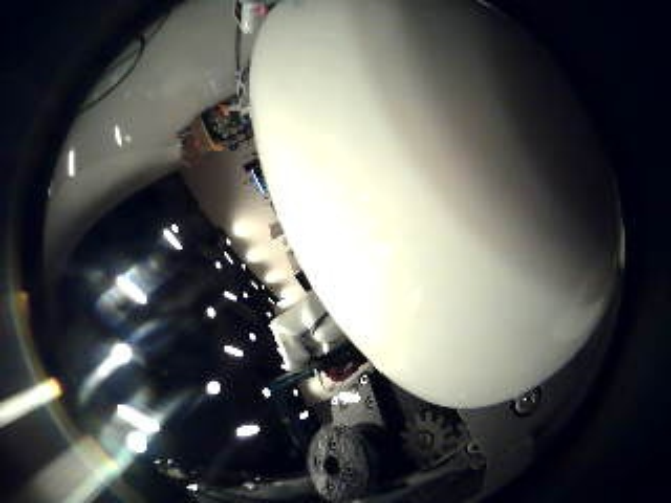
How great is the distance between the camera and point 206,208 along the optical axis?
4370 millimetres

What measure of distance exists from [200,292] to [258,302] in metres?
2.627

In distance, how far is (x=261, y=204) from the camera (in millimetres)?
5003

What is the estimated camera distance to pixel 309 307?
0.411m

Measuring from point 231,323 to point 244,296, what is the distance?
1300 mm

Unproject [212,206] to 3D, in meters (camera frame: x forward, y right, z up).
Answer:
(4.422, -4.062, 1.416)

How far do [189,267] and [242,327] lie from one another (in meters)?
2.202

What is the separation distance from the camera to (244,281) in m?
5.201

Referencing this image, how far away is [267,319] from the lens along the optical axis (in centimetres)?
532.8

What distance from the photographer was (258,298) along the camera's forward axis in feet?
18.305

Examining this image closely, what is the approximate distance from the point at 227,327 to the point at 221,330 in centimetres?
24.8

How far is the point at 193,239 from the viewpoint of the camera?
3.573 metres

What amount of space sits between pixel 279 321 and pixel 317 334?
15.6 centimetres

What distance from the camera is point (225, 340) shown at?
3.005 meters

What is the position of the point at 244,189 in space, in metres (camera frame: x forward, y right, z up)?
(4.562, -2.908, 1.919)

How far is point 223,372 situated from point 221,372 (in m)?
0.067

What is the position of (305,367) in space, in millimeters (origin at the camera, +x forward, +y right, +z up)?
(446, -95, -400)

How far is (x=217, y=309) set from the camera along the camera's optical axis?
3.320 m
